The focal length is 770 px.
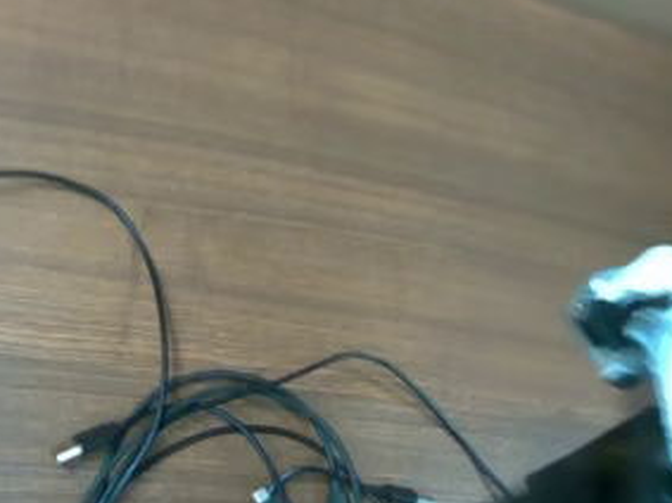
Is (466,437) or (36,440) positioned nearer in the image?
(36,440)

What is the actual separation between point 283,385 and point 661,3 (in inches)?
20.82

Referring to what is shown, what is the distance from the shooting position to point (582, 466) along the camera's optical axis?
26.2cm

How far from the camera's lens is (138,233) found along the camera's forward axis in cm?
44.8

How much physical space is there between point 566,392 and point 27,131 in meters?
0.380

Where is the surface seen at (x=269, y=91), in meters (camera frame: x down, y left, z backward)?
(-0.109, 0.046, -0.532)

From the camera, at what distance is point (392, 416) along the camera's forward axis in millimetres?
460

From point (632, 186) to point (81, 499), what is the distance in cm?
48.8

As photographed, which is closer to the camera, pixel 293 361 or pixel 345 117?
pixel 293 361

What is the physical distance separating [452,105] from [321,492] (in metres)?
0.316

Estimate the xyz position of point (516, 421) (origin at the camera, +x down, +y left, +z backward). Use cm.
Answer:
(11.0, -11.6, -49.3)

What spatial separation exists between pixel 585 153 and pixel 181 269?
0.356 metres

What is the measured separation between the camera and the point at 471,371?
497mm

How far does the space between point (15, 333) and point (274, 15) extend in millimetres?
298

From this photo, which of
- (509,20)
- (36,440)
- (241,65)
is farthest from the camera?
(509,20)

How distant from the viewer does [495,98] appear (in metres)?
0.617

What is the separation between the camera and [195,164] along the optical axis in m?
0.484

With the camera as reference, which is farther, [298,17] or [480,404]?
[298,17]

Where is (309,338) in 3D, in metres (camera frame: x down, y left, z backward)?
(0.052, 0.016, -0.462)

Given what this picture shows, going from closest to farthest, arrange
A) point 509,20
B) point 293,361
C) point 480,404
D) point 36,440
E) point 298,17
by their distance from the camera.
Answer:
point 36,440 → point 293,361 → point 480,404 → point 298,17 → point 509,20

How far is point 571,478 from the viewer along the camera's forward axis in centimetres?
26.0

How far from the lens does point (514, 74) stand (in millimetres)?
639

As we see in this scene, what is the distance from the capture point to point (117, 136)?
0.472 m
